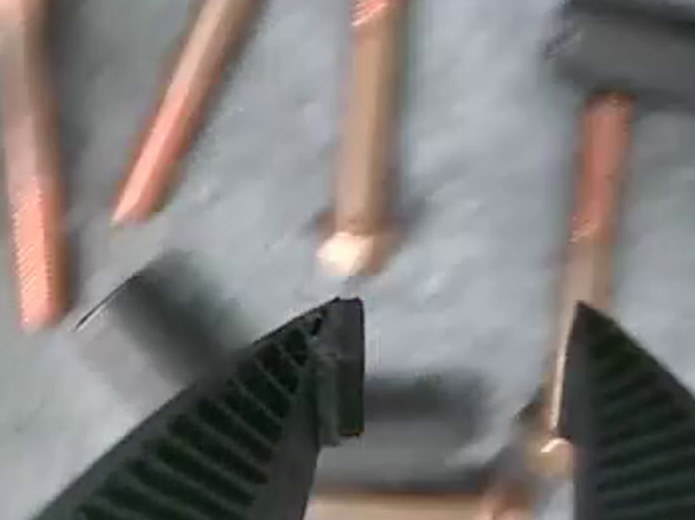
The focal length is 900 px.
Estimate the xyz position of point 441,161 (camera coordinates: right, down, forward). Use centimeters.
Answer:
(1.9, -2.0, 18.3)

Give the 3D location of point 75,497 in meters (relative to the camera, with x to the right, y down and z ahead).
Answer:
(-0.026, 0.023, 0.094)

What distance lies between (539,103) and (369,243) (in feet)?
0.148

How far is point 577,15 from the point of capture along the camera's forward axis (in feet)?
0.519

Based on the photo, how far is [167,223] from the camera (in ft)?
0.625

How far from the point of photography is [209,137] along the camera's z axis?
0.185 m

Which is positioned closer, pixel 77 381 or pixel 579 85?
pixel 579 85

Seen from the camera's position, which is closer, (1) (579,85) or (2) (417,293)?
(1) (579,85)

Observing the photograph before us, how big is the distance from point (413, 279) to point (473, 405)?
0.031 metres

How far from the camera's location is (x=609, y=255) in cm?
18.4

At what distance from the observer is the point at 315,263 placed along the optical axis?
190 mm

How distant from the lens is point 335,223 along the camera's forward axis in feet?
0.572

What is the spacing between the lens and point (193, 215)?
0.622 ft

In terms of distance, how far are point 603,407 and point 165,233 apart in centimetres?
11.1

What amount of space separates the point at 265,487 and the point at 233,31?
0.099 metres

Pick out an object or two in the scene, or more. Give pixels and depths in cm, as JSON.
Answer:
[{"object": "bolt", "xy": [583, 243], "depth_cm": 18.2}, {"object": "sleeve", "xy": [413, 423], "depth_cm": 18.3}]

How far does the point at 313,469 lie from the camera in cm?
11.9
